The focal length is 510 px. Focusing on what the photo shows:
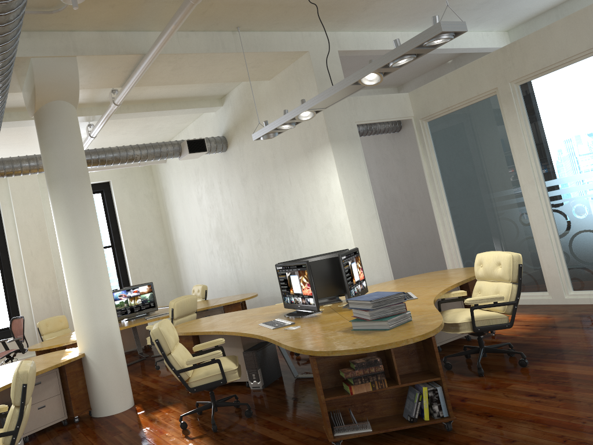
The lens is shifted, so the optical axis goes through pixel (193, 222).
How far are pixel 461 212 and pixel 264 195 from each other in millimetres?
3093

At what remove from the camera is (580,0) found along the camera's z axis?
836 centimetres

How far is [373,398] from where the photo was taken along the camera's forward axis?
3.84 m

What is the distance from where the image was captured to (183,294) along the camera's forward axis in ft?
43.0

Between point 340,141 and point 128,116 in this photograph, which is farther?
point 128,116

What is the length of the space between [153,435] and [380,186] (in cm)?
987

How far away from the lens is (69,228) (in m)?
5.98

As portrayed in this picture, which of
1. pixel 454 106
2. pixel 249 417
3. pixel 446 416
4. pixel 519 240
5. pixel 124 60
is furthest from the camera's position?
pixel 454 106

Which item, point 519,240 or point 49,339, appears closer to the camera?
point 519,240

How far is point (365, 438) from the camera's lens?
375 centimetres

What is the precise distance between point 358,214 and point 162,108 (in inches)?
159

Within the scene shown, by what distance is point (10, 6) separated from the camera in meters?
3.27

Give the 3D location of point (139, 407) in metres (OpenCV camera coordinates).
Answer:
(-0.63, 2.13, 5.91)

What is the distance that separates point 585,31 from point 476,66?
4.41ft

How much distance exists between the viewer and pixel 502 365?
471cm

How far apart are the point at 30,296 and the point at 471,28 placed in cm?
1031

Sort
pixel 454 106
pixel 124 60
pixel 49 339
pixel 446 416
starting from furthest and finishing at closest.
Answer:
pixel 49 339
pixel 454 106
pixel 124 60
pixel 446 416

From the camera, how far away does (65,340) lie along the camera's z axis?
7.69 m

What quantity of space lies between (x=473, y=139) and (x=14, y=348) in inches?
394

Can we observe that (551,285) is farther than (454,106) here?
No

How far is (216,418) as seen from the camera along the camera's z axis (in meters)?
4.94

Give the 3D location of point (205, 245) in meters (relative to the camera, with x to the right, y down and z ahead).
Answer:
(0.26, 0.53, 11.52)

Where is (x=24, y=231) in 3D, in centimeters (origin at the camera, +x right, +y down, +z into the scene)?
(-393, 21, 1190)
